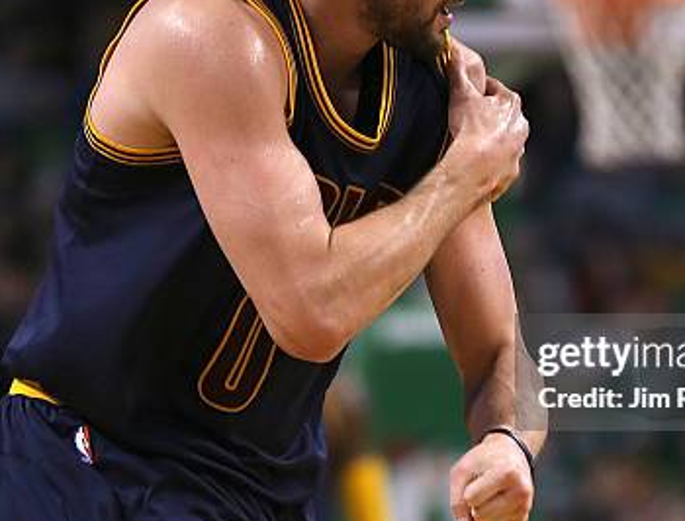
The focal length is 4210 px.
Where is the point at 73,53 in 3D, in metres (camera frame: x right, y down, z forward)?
(-1.68, -1.29, 26.21)

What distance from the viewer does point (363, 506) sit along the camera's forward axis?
1337 cm

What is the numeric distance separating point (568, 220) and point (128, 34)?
58.8ft

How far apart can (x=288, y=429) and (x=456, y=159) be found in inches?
22.2

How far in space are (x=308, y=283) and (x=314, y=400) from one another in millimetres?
778

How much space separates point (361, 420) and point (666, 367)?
3.56 metres

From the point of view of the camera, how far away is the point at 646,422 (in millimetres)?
10244

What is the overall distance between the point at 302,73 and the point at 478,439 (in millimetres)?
745

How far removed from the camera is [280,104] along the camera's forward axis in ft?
20.7

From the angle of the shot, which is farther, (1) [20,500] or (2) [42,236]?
(2) [42,236]

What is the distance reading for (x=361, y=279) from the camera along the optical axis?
6.27 metres

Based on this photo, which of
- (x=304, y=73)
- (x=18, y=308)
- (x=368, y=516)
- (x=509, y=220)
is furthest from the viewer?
(x=18, y=308)

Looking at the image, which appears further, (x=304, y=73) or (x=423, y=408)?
(x=423, y=408)

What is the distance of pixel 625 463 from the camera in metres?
21.7

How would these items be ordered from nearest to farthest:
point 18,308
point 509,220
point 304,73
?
point 304,73
point 509,220
point 18,308

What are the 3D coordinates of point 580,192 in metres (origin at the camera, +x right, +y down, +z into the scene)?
(1.40, -0.40, 24.71)

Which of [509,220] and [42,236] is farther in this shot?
[42,236]

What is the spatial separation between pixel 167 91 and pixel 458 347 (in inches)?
43.8

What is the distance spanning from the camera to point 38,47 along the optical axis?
86.0ft

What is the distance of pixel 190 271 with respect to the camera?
6493 millimetres

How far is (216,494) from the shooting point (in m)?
6.52

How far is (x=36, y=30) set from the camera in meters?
26.3

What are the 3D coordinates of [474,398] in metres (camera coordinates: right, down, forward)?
(0.22, 0.23, 7.05)
